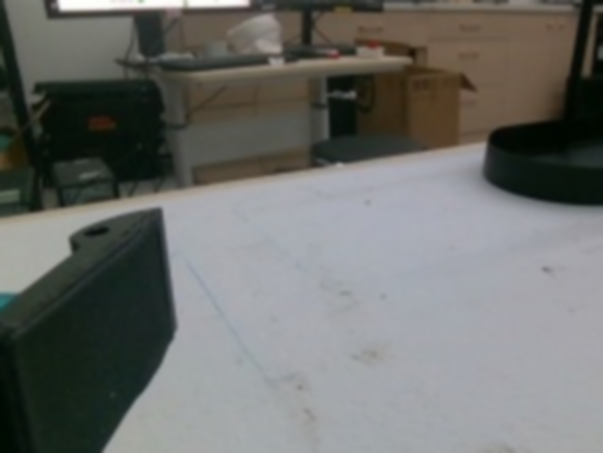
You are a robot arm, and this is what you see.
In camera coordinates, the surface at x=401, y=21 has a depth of 241.1 cm.
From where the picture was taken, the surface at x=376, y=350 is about 24.1 cm away.
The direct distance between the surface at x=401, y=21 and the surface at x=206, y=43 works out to 96.7 cm.
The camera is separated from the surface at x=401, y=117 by 205.9 cm.
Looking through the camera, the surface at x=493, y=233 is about 36.0 cm away.
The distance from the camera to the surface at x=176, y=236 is 38.7 cm.
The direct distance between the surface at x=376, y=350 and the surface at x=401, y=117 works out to 191.6 cm.
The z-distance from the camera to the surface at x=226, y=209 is 44.3 cm.
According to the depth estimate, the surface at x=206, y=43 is 195.3 cm from the camera.
